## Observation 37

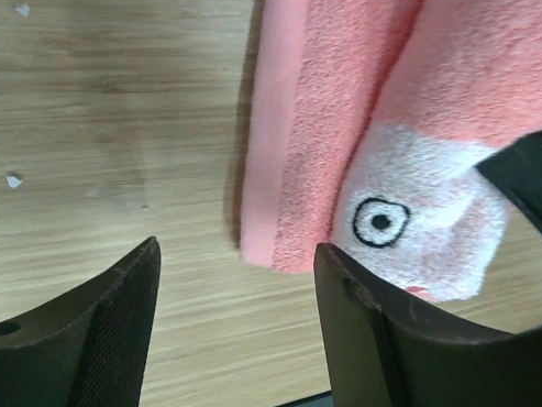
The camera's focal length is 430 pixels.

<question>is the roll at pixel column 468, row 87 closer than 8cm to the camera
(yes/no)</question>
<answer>No.</answer>
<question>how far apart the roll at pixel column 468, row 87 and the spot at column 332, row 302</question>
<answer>7cm.</answer>
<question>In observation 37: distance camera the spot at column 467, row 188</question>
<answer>15cm.</answer>
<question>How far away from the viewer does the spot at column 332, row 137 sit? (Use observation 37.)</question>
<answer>16cm.</answer>
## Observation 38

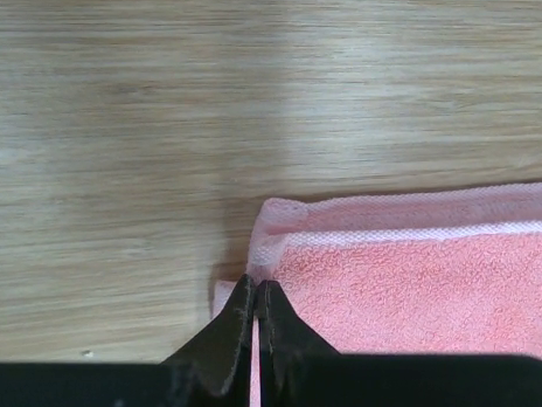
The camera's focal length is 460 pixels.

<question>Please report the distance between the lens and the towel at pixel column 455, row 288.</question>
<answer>18cm.</answer>
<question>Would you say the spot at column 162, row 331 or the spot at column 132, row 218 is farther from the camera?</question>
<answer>The spot at column 162, row 331.</answer>
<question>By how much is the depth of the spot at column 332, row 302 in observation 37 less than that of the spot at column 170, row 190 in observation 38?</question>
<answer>3cm.</answer>
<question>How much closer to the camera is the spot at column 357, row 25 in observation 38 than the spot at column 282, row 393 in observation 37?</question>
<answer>16cm.</answer>
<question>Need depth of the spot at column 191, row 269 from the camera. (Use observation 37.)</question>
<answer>19cm.</answer>
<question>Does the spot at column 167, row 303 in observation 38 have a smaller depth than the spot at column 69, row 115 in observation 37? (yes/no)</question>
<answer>No.</answer>
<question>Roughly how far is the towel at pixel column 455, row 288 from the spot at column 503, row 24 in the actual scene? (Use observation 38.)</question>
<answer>10cm.</answer>
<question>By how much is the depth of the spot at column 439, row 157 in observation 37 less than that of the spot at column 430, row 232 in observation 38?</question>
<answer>3cm.</answer>
